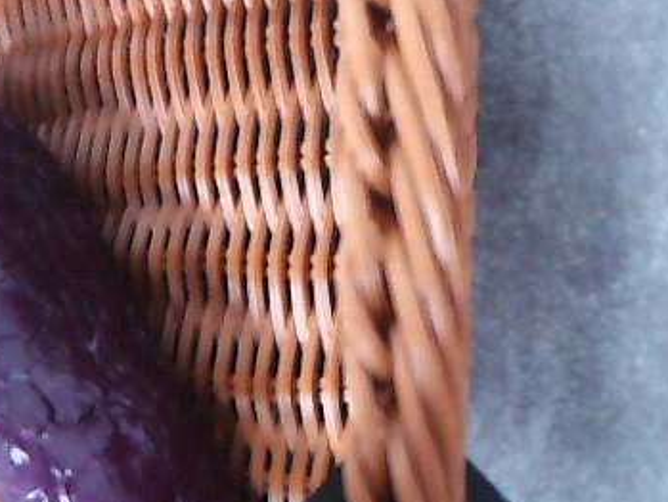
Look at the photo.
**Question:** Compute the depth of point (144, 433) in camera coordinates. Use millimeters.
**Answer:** Depth: 146 mm.

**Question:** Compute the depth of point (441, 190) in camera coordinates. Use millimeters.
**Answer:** Depth: 90 mm.

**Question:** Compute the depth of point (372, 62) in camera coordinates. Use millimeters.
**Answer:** Depth: 94 mm.

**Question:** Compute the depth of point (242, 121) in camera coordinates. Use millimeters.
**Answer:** Depth: 161 mm.

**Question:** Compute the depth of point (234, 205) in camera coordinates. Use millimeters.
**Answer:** Depth: 161 mm.

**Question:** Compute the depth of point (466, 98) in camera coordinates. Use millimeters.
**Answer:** Depth: 92 mm.

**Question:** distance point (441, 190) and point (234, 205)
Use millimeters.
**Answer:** That's roughly 76 mm.

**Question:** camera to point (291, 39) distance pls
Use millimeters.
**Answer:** Depth: 157 mm.

